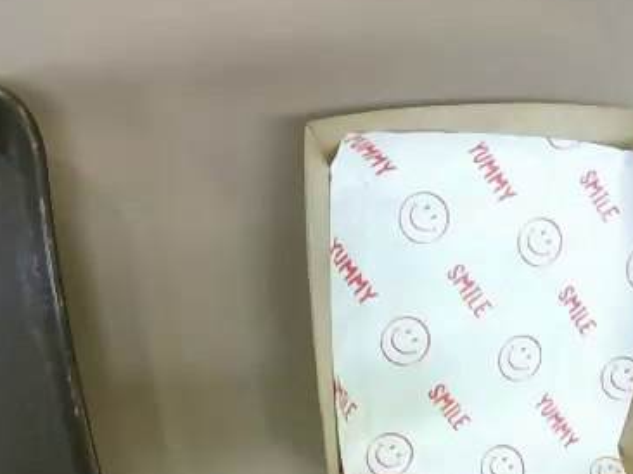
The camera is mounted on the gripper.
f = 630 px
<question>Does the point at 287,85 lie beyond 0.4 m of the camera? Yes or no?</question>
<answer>No.</answer>
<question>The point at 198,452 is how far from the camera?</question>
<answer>22.1 cm.</answer>
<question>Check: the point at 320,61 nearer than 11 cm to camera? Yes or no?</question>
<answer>No.</answer>
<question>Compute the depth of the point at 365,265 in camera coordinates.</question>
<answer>21.9 cm.</answer>
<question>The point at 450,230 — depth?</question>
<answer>21.9 cm.</answer>
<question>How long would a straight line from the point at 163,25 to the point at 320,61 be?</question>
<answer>5.7 cm.</answer>
